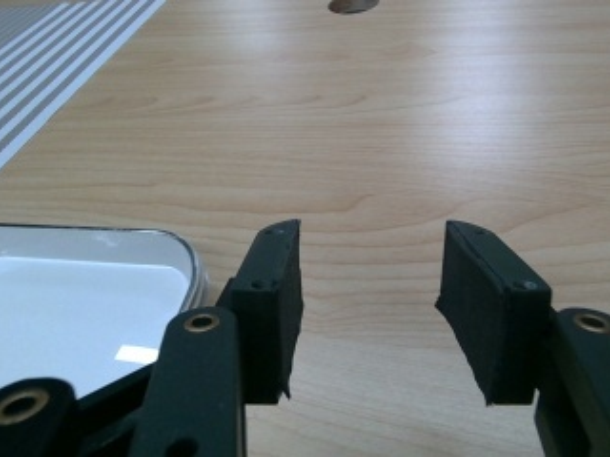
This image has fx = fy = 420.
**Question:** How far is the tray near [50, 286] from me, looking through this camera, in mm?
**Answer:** Depth: 215 millimeters.

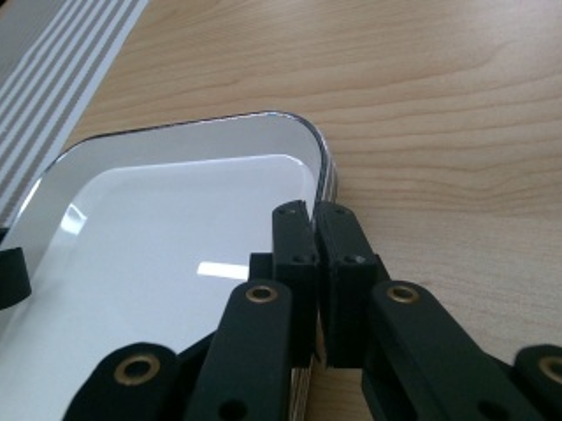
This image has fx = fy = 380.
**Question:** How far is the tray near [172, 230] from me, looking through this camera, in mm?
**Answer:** Depth: 171 millimeters.

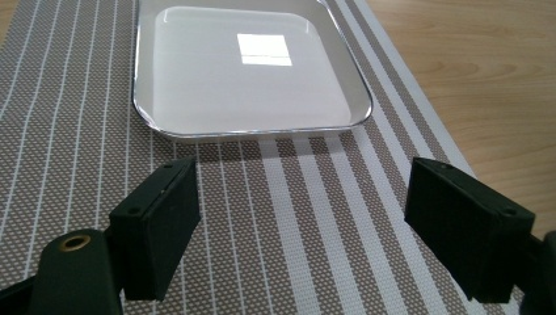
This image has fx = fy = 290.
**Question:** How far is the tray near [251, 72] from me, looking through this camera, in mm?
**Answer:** Depth: 211 millimeters.

